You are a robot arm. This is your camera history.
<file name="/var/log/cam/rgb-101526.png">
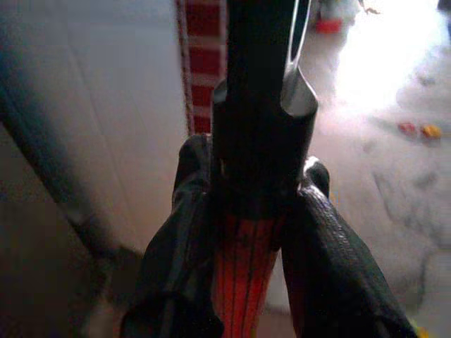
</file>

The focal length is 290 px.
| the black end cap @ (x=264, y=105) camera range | 5.9 cm |
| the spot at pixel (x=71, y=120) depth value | 54.1 cm |
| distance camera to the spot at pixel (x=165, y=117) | 46.4 cm |
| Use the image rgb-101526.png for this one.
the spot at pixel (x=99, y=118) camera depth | 51.6 cm |
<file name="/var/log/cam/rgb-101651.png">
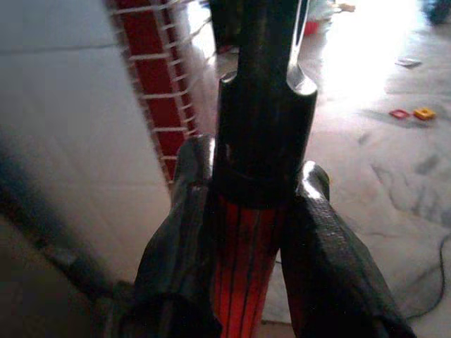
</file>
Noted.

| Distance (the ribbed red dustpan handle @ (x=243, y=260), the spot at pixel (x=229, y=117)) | 4.4 cm |
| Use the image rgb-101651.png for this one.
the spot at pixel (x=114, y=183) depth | 51.8 cm |
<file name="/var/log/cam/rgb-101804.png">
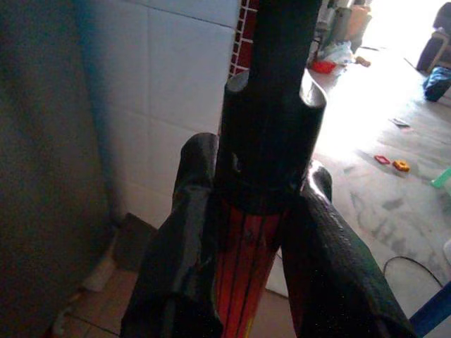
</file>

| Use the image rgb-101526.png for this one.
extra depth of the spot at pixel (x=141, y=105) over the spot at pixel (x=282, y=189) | 39.2 cm |
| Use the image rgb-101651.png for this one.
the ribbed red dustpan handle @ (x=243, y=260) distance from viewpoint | 8.5 cm |
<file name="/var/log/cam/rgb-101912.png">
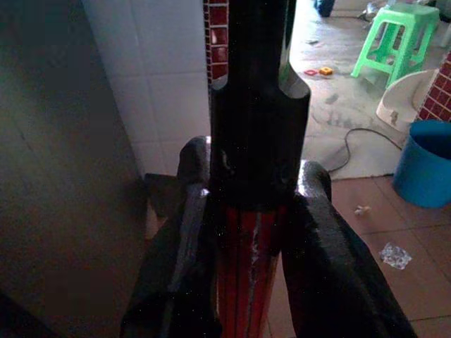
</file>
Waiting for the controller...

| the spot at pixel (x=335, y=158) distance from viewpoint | 131.5 cm |
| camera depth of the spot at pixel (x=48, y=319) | 40.5 cm |
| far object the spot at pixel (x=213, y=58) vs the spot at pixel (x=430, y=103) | the spot at pixel (x=430, y=103) |
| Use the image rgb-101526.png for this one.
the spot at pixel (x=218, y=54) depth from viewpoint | 36.4 cm |
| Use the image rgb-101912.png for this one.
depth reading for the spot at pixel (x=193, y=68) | 85.2 cm |
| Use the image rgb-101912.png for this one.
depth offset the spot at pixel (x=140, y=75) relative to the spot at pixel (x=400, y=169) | -25.6 cm |
